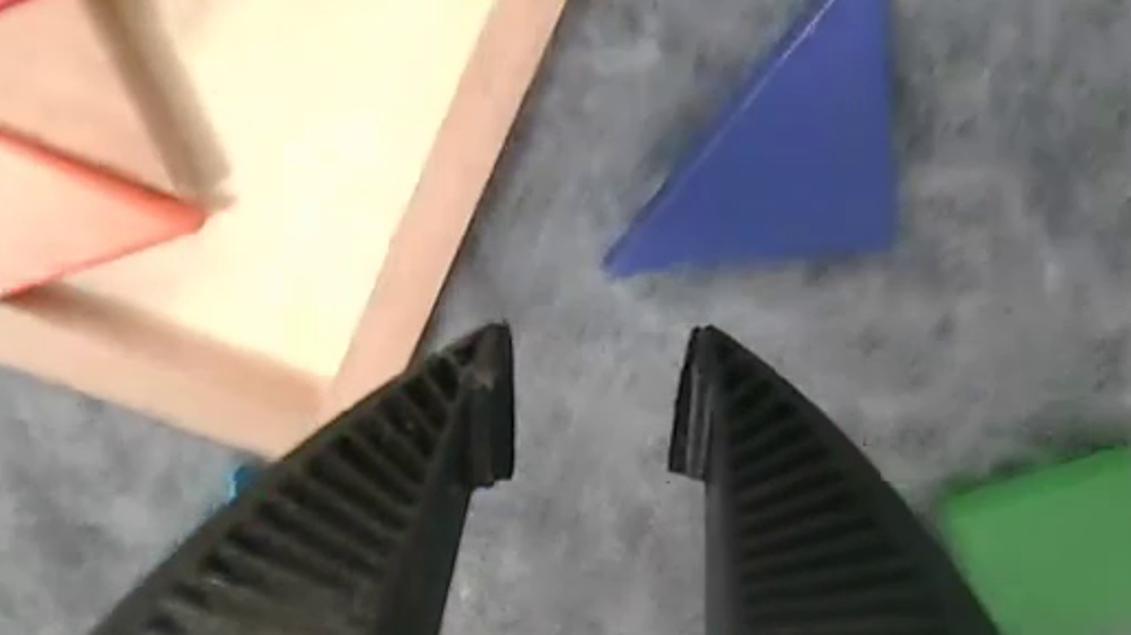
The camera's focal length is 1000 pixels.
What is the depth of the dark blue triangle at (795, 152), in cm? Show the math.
True size ≈ 3.4 cm
Edge pixels: (731, 101), (894, 232)
Apparent size = sqrt((894 - 731)^2 + (232 - 101)^2) = 209 px
Depth = focal length * true size / apparent size = 1000 * 3.4 / 209 = 16.3 cm
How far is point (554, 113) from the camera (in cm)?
16.4
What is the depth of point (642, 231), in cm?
16.2
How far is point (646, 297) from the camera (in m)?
0.173
